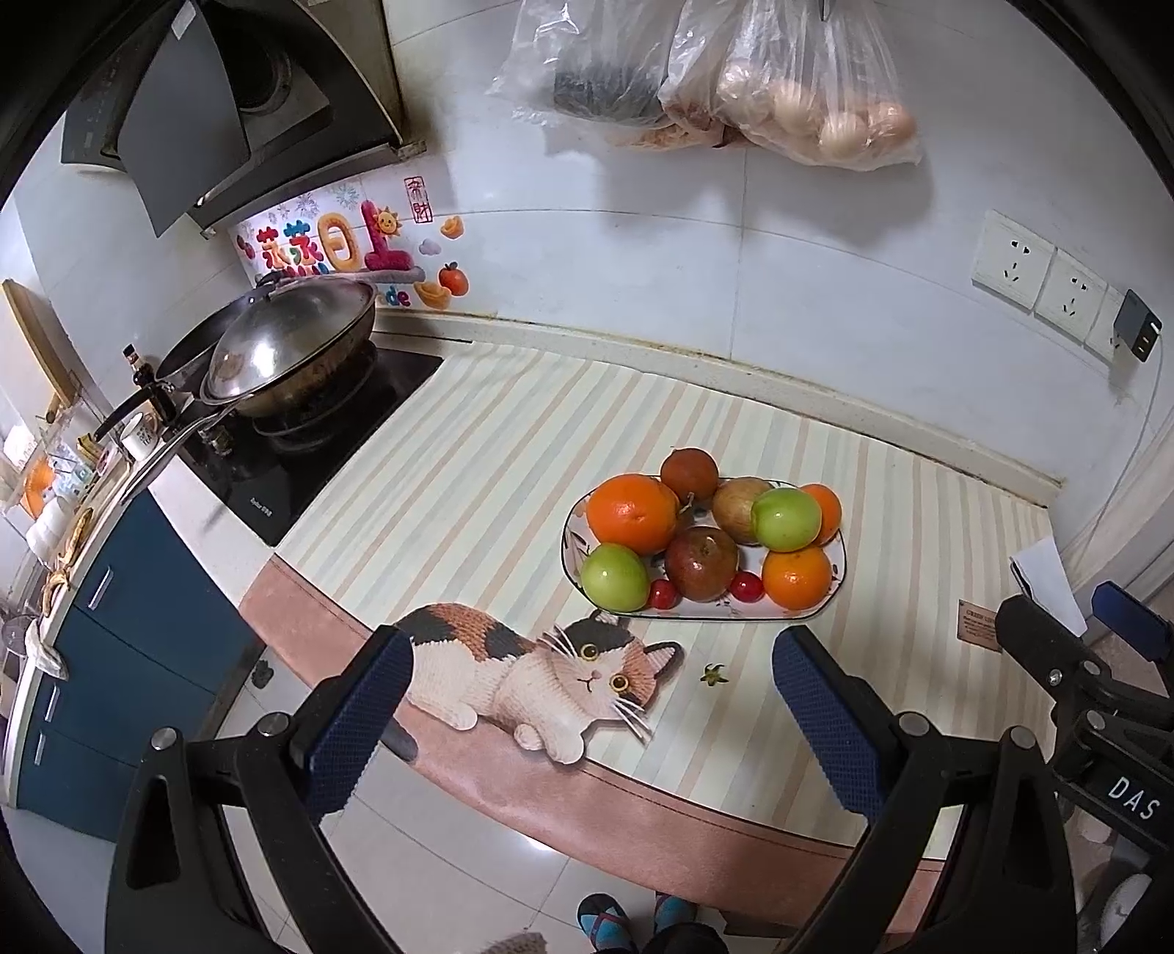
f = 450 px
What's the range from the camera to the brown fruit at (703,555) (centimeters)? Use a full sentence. From the viewpoint of this photo, the brown fruit at (703,555) is 36.1 cm away.
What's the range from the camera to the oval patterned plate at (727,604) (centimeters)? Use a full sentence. From the viewpoint of this photo, the oval patterned plate at (727,604) is 38.4 cm away.
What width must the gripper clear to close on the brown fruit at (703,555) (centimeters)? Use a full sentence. The true width of the brown fruit at (703,555) is 6.2 cm.
